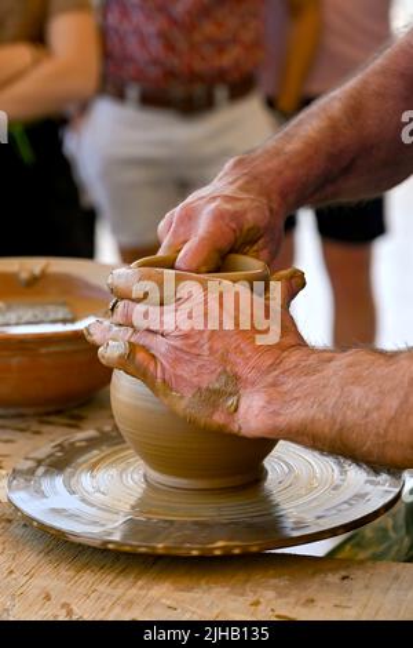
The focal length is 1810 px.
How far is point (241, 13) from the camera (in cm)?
326.2
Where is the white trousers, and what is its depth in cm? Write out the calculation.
Pixel: (157, 159)
Edge pixels: (83, 186), (273, 117)
Apparent size = sqrt((273 - 83)^2 + (186 - 117)^2) = 202 px
Real size ≈ 37.6 cm
Distance from the camera = focal length * real size / apparent size = 1810 * 37.6 / 202 = 336.9 cm
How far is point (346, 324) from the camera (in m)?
3.531
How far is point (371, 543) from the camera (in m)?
2.112
